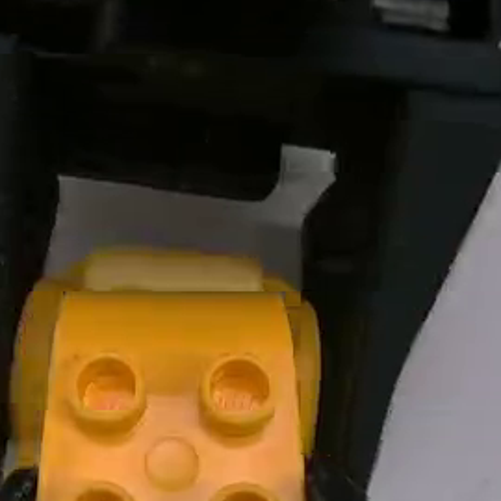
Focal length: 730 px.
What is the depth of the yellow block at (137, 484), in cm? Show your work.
Physical size ~ 3.1 cm
Endpoints: (39, 484), (303, 484)
Apparent size = 303 - 39 = 264 px
Distance from the camera = focal length * physical size / apparent size = 730 * 3.1 / 264 = 8.6 cm
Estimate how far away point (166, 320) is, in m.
0.098
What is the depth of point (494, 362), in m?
0.169
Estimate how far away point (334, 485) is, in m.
0.083
